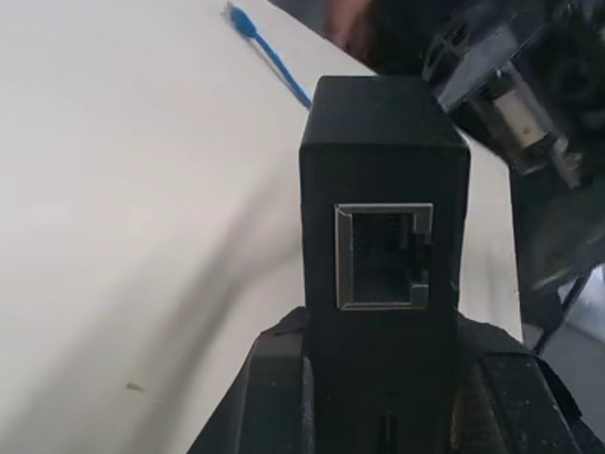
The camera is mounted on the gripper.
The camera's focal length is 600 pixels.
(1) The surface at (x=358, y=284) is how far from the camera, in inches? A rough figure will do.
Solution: 3 in.
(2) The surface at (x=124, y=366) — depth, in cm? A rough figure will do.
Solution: 19 cm.
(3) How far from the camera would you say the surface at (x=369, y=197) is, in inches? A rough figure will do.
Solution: 3 in.
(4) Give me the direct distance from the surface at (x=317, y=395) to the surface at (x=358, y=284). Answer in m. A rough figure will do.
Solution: 0.02 m.
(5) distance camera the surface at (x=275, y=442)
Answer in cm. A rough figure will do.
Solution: 6 cm.
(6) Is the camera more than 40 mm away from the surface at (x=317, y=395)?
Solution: Yes.
